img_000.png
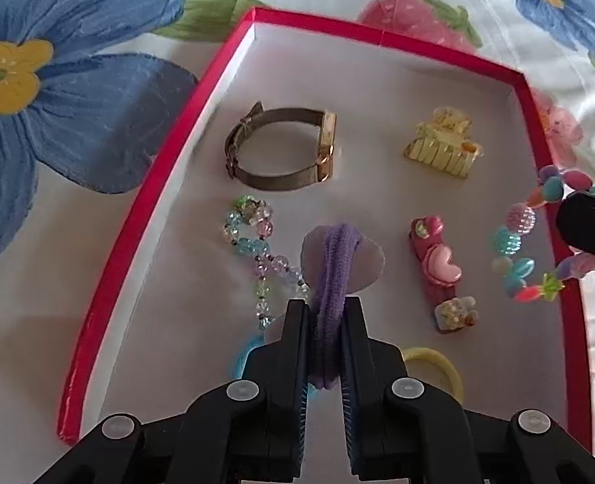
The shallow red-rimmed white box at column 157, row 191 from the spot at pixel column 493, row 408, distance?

187 mm.

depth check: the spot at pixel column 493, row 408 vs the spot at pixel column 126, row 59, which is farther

The spot at pixel column 126, row 59.

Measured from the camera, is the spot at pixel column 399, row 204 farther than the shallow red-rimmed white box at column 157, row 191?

Yes.

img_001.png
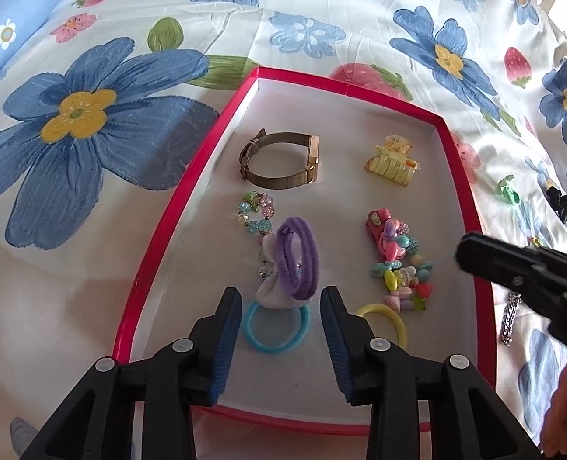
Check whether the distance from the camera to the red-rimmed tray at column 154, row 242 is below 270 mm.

Yes.

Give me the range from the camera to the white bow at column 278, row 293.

138 mm.

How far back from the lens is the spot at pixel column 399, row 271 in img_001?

161 mm.

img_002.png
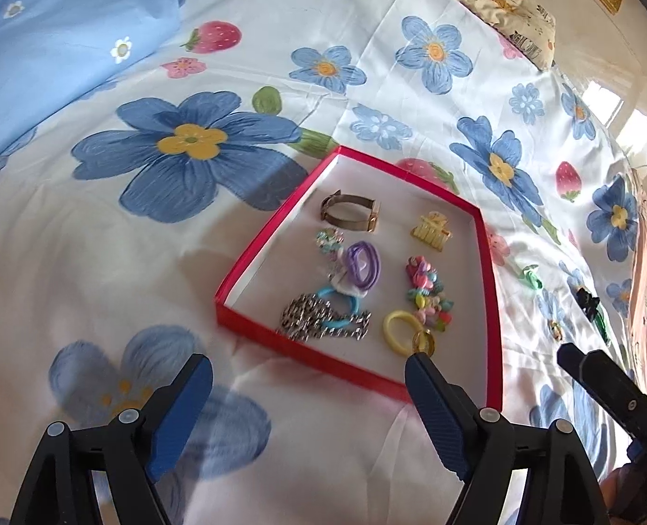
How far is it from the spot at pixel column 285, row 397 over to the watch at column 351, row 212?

216 mm.

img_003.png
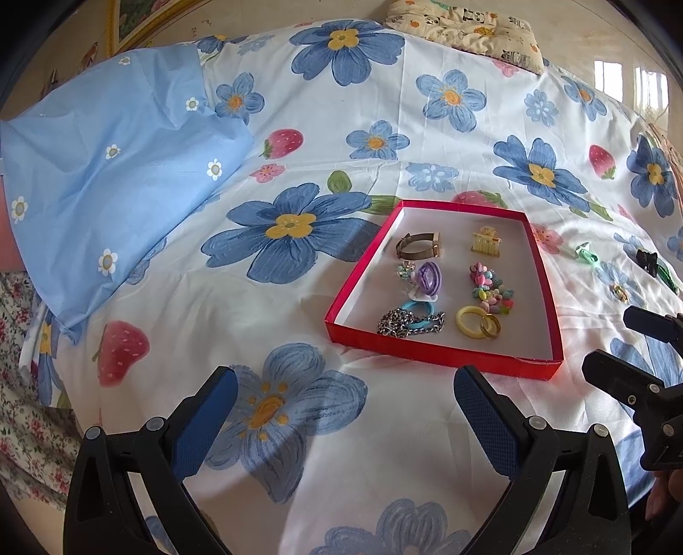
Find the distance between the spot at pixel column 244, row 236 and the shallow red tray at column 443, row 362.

344 mm.

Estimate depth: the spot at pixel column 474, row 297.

259 mm.

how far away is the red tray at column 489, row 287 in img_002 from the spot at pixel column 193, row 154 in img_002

341 mm.

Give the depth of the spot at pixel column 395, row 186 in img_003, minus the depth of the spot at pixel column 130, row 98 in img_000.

270 mm.

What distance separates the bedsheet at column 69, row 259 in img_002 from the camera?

154 mm.

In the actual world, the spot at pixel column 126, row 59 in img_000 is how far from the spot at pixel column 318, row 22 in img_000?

138 mm.

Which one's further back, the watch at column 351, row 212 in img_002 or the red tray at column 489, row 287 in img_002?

The watch.

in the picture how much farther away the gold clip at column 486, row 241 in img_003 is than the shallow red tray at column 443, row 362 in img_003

106 mm.

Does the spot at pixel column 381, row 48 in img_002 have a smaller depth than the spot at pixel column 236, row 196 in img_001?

No.

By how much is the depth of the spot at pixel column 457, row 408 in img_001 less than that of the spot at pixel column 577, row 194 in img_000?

66 mm.

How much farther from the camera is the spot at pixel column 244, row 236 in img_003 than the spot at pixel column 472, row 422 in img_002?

327 mm.

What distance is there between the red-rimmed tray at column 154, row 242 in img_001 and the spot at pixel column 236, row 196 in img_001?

69 mm.

